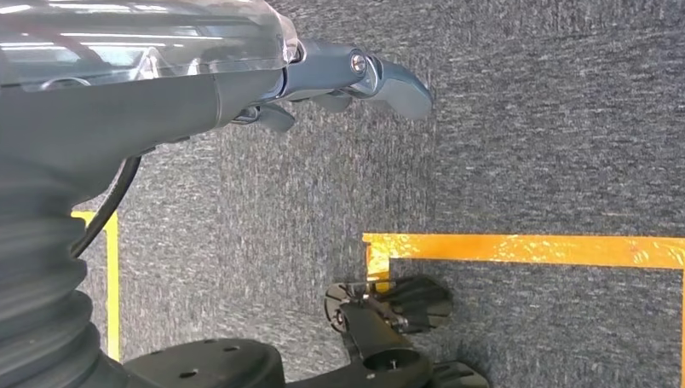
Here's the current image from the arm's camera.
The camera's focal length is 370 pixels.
The actual distance between the surface at [267, 240] and the surface at [541, 245] is close to 48.3 cm.
The actual distance between the surface at [221, 201] and the surface at [337, 214] is close to 27.5 cm.
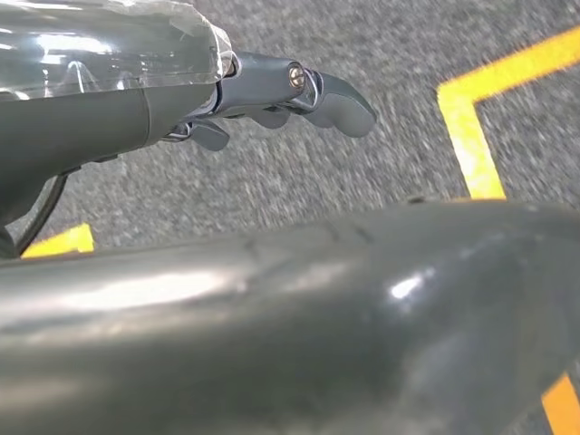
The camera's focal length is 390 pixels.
The actual distance between the surface at [291, 140] and the surface at [517, 121] is close to 31.8 cm.
The actual distance between the surface at [217, 200] and the surface at [474, 171] is close to 40.4 cm.
